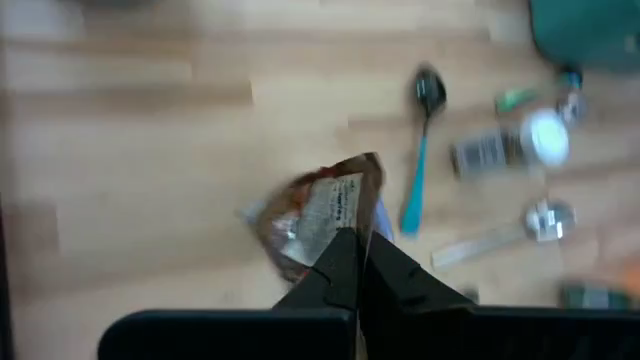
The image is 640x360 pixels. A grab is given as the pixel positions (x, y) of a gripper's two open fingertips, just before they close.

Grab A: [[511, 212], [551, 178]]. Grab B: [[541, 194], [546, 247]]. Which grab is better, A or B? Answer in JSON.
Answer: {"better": "B", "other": "misses"}

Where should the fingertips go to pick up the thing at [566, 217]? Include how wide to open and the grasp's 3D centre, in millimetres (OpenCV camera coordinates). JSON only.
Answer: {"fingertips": [[538, 197], [546, 244]], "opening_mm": 59, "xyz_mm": [278, 48, 407]}

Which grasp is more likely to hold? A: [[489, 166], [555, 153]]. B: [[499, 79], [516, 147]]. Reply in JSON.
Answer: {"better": "A", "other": "finger_hits_object"}

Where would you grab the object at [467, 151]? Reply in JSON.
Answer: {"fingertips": [[512, 111], [529, 179]]}

